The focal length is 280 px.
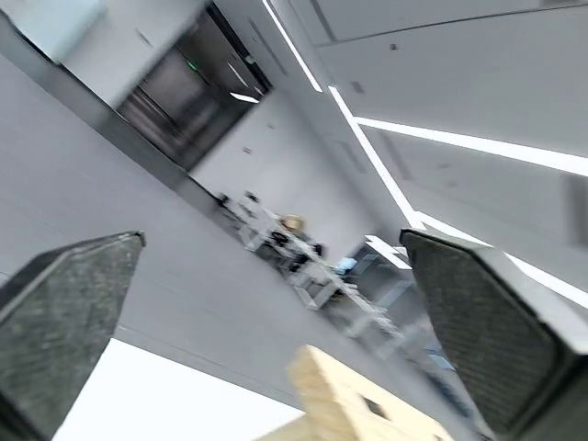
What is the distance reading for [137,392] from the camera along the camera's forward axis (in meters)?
0.328

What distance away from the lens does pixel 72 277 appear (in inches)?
2.43

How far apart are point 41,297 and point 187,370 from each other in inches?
16.75

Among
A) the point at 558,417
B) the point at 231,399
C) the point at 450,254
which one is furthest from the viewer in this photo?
the point at 231,399

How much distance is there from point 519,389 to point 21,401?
94 millimetres

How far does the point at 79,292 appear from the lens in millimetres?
64

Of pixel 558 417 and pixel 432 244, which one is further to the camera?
pixel 432 244

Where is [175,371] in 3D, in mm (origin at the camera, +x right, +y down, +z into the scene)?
(-159, 205, 399)

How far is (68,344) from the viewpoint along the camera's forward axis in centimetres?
6.1

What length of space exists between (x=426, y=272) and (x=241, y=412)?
18.38 inches

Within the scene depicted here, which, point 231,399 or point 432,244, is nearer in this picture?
point 432,244

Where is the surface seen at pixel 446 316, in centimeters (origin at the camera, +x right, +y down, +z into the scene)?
(4.1, 2.3, 7.3)

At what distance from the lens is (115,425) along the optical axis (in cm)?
28.2

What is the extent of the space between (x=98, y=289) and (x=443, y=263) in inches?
3.51

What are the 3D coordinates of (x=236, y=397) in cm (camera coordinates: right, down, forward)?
(-8.3, 27.6, 45.5)

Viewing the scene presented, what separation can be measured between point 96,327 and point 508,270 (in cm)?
9.7

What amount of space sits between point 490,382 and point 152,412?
1.244 feet

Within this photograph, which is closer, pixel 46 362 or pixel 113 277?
pixel 46 362

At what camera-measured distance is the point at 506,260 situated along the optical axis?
63 mm

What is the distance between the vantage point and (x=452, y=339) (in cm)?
7.0

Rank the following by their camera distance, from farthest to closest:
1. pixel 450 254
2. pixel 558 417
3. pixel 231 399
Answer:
pixel 231 399 → pixel 450 254 → pixel 558 417

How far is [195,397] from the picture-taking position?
0.390m

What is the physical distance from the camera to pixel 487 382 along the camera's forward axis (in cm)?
6.1
